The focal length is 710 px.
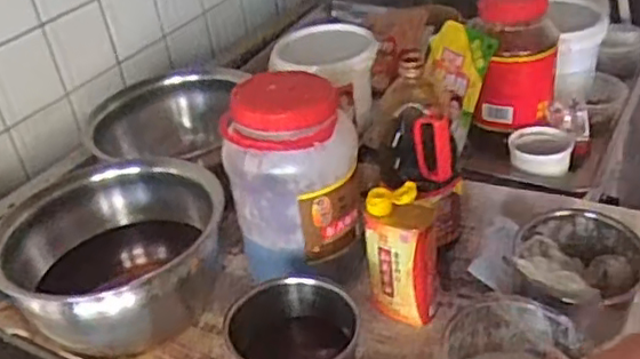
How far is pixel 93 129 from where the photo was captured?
1.196 m

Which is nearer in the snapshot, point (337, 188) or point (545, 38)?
point (337, 188)

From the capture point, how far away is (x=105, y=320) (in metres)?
0.875

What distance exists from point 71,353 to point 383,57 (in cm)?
91.8

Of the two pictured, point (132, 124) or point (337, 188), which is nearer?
point (337, 188)

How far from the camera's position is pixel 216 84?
1.322 metres

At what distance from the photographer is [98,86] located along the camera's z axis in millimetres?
1602

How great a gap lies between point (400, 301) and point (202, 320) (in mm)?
271

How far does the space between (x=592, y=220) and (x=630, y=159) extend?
2.302ft

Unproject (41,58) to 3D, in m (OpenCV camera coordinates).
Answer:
(-0.575, -0.249, 1.477)

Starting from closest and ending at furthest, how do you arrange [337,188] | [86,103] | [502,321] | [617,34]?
[502,321]
[337,188]
[617,34]
[86,103]

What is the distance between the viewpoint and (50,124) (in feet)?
4.947

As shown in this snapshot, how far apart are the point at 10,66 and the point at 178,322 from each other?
74.9 cm

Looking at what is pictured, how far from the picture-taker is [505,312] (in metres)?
0.809

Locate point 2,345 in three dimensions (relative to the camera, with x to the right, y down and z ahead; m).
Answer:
(-0.465, 0.244, 1.048)

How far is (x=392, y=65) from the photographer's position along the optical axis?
150.9cm

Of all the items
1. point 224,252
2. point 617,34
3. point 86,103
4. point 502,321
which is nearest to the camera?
point 502,321

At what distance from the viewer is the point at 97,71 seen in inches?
62.89

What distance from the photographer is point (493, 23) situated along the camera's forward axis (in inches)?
45.37

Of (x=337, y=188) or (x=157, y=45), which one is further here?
(x=157, y=45)

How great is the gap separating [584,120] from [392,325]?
1.728 ft

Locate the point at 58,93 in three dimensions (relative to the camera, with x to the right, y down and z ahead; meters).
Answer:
(-0.554, -0.183, 1.516)

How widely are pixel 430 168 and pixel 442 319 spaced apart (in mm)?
219
